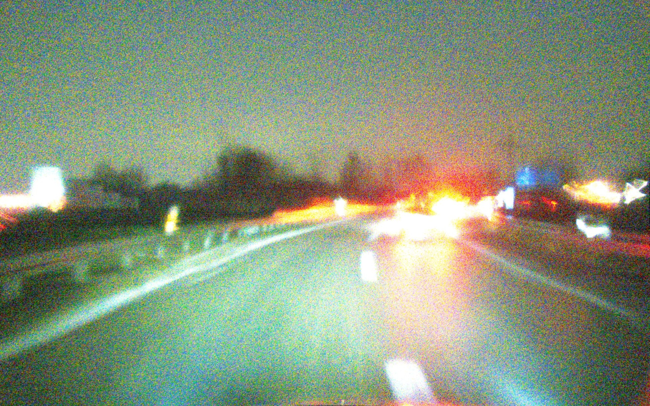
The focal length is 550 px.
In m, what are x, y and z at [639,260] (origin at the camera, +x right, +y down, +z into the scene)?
(7.95, 1.49, 14.05)

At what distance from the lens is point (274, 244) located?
65.7ft

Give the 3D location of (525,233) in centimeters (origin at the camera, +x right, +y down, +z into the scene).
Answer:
(942, 156, 2643)

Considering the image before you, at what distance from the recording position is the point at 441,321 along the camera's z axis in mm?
7440

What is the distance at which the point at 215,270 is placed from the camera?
485 inches

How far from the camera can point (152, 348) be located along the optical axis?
19.1 feet

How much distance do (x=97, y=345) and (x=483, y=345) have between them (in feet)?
14.1

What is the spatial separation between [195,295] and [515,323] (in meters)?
4.95

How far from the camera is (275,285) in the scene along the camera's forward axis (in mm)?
10184

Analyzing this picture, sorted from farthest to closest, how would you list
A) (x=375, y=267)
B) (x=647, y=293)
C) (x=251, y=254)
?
(x=251, y=254) → (x=375, y=267) → (x=647, y=293)

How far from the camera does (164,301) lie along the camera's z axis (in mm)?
8314

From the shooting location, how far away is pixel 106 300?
27.1 feet

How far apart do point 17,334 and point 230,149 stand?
49.0 meters

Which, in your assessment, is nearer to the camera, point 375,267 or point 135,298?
point 135,298

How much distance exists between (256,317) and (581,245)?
43.2 feet

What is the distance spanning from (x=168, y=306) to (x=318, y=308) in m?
2.19

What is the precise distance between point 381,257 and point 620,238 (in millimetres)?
6818

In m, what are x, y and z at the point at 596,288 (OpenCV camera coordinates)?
(5.40, 1.72, 11.10)

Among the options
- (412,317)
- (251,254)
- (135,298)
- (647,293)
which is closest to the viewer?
(412,317)

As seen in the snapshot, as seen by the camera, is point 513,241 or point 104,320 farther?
point 513,241

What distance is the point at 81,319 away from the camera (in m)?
6.96

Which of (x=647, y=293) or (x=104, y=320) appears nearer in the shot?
(x=104, y=320)

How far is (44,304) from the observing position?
7.90 m
